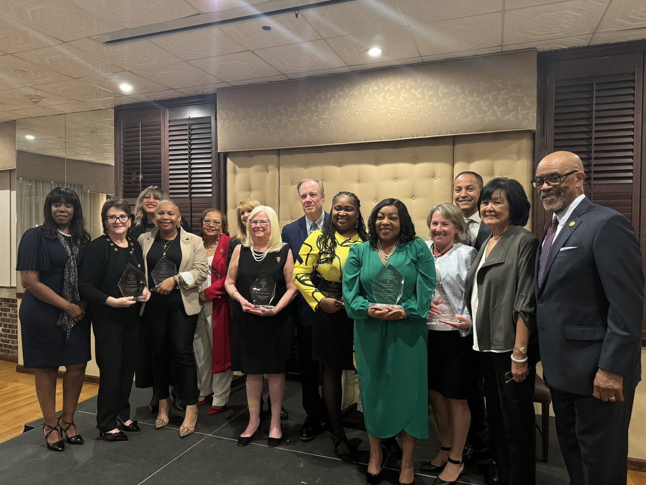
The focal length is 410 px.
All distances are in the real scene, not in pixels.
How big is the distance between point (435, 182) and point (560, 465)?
7.18 ft

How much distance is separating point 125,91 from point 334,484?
4073 mm

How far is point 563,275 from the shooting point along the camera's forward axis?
163cm

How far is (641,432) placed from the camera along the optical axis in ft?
9.77

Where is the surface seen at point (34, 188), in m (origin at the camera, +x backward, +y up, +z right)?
(-5.49, 0.72, -3.88)

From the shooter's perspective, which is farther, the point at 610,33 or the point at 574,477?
the point at 610,33

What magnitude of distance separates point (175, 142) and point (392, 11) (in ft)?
9.33

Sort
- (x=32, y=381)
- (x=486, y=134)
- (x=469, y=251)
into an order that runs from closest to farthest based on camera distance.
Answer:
(x=469, y=251)
(x=486, y=134)
(x=32, y=381)

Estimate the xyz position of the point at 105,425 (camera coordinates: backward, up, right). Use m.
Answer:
(-2.68, -1.20, -1.42)

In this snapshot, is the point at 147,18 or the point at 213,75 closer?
the point at 147,18

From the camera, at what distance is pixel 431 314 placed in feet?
6.95

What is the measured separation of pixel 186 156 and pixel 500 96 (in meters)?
3.16

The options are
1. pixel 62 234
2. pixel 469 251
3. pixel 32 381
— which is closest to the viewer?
pixel 469 251

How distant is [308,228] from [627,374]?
6.37 feet

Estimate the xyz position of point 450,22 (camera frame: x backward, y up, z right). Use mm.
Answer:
(-2723, 1463, 849)

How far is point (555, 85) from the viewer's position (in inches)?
127

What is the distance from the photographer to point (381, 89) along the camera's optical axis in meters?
3.57

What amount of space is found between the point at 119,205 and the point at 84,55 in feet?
5.10

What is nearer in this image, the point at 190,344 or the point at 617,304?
the point at 617,304

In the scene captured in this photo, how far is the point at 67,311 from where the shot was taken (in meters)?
2.52

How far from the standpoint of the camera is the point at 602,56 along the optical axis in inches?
122

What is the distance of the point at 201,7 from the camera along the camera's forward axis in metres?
2.54

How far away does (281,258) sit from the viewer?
258 cm
